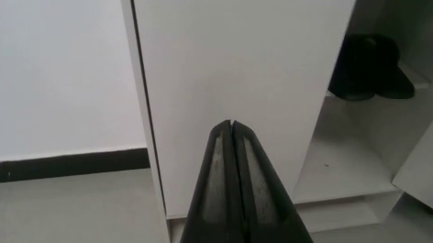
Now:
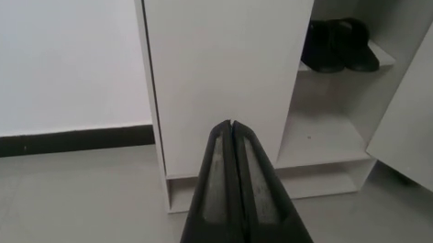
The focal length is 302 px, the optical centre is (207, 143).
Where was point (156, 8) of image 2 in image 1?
[149, 36]
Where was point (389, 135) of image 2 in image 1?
[422, 168]
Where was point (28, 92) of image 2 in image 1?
[10, 115]
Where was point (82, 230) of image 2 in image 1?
out of view
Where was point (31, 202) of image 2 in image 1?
[14, 238]
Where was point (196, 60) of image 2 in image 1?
[200, 95]
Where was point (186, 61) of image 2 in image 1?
[188, 97]
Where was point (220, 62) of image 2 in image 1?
[230, 97]
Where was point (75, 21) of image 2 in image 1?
[60, 37]
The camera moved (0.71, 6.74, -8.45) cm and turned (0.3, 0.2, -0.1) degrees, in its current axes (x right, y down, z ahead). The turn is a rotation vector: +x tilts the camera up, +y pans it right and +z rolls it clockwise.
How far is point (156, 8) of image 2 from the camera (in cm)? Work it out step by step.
In image 1: (149, 36)
Lens distortion: small
Without the rotation = (149, 36) rotated by (-0.3, -0.2, 0.1) degrees = (148, 38)
Disparity in y = 38 - 8 = 30 px
Pixels from centre = 38 - 143 = -105 px
Depth = (focal length * move down - pixels from centre * move ahead) / disparity = (302 * 6.74 - (-105) * (-8.45)) / 30 = (2035.48 - 887.25) / 30 = 1148.23 / 30 = 38.3 cm
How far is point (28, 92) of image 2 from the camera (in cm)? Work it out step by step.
In image 1: (10, 115)
Lens distortion: small
Without the rotation = (10, 115) rotated by (-0.3, -0.2, 0.1) degrees = (9, 116)
Disparity in y = 116 - 92 = 24 px
Pixels from centre = 116 - 143 = -27 px
Depth = (focal length * move down - pixels from centre * move ahead) / disparity = (302 * 6.74 - (-27) * (-8.45)) / 24 = (2035.48 - 228.15) / 24 = 1807.33 / 24 = 75.3 cm
